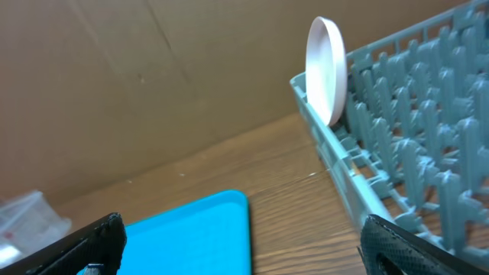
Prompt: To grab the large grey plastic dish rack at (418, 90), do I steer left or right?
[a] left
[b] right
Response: b

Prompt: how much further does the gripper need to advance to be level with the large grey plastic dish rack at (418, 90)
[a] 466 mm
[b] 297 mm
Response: b

